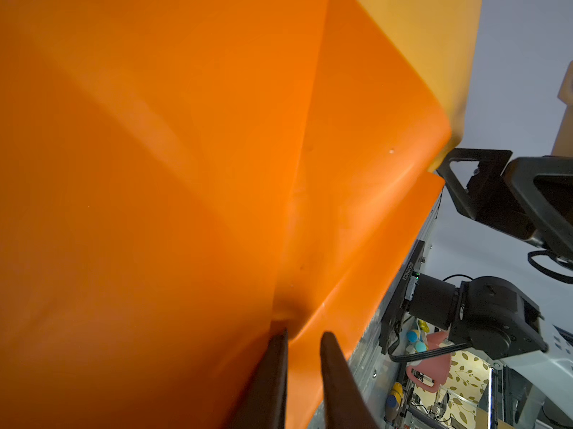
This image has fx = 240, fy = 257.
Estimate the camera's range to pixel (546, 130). roughly 420 millimetres
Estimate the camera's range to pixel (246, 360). roughly 79 millimetres
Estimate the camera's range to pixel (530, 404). roughly 569 millimetres
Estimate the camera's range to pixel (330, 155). roughly 67 millimetres
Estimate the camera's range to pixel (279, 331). roughly 92 millimetres
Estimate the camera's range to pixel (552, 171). roughly 137 millimetres
